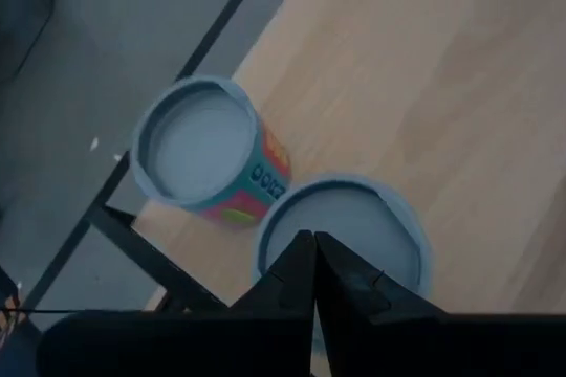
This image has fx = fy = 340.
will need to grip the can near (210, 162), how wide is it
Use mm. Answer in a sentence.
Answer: For the can near (210, 162), the width is 80 mm.
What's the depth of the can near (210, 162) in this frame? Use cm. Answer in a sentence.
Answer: The can near (210, 162) is at a depth of 15.4 cm.
